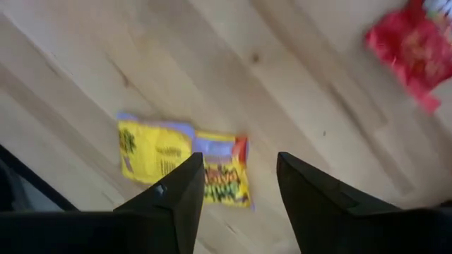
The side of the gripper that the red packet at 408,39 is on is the right.
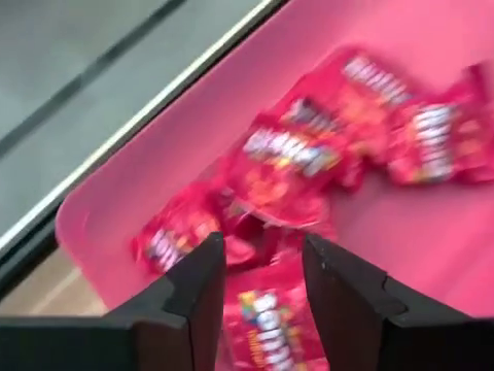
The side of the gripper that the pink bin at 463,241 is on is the right.
